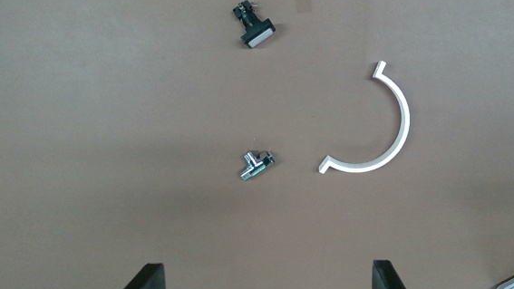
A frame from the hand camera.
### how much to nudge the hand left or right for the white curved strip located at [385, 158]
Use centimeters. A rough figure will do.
right 15 centimeters

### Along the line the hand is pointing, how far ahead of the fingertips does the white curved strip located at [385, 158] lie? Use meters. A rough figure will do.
0.38 meters

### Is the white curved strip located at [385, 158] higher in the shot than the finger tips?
yes

